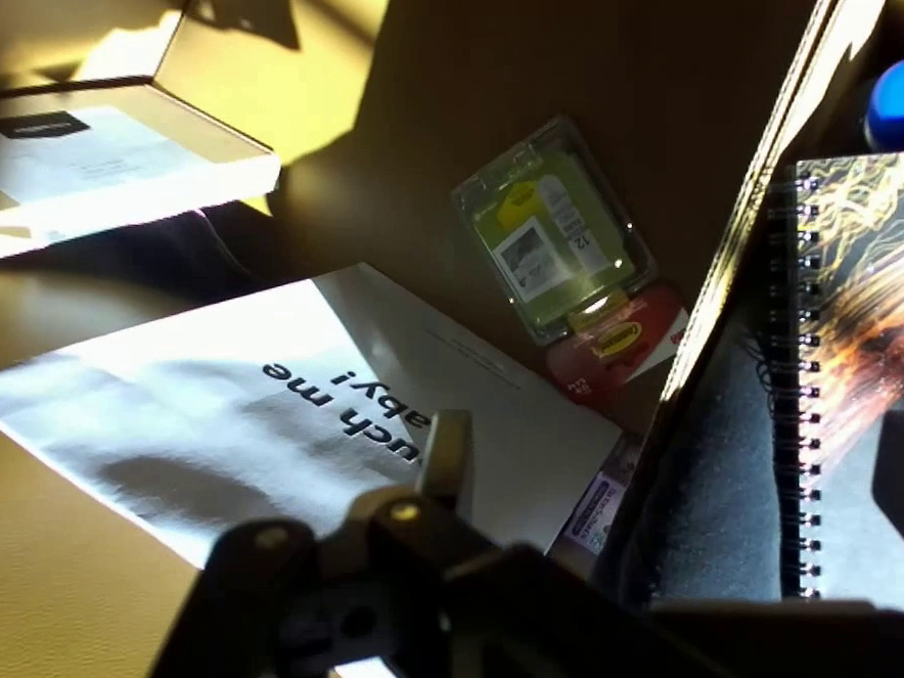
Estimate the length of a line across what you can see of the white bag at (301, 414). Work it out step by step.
Physical span ≈ 32.0 cm
Edge pixels: (2, 429), (568, 401)
Apparent span = sqrt((568 - 2)^2 + (429 - 401)^2) = 567 px
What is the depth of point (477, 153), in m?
0.55
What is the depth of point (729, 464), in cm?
25.2
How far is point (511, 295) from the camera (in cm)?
53.3
